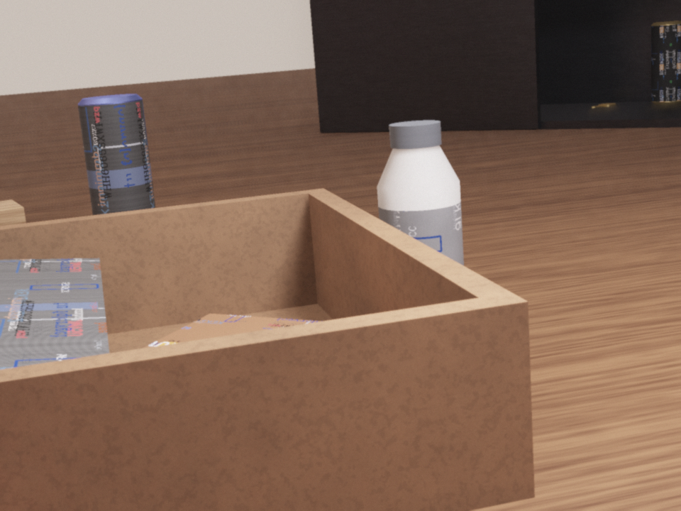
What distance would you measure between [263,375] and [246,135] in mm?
1489

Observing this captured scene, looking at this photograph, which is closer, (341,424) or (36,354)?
(341,424)

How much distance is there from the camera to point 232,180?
1.23 meters

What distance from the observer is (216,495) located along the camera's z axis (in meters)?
0.33

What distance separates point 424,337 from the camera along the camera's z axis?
33.3cm

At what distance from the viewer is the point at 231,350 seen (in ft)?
1.04

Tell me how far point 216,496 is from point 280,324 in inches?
6.76

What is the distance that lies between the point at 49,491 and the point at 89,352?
0.08 meters

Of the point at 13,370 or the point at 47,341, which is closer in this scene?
the point at 13,370

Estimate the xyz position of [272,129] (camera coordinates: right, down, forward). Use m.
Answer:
(-0.130, -0.242, 1.864)

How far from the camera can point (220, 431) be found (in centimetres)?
32.1

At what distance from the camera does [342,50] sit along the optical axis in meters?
1.65

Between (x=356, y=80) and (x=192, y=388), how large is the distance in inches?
54.19

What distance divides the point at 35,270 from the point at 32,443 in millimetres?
230

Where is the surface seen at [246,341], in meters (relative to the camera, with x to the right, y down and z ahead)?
(-0.031, 0.028, 0.320)

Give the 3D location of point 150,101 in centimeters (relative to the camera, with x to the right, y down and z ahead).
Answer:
(-61.4, -49.5, 313.0)

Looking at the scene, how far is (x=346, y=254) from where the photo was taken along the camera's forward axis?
0.53m

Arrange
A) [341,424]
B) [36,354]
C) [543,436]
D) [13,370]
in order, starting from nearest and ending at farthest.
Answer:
1. [13,370]
2. [341,424]
3. [36,354]
4. [543,436]

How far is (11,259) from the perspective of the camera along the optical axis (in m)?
0.57

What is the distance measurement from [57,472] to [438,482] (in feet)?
0.43

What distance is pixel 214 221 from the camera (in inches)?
23.53

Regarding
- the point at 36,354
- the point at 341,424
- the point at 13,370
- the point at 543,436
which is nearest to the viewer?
the point at 13,370

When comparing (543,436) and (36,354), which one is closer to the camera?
(36,354)
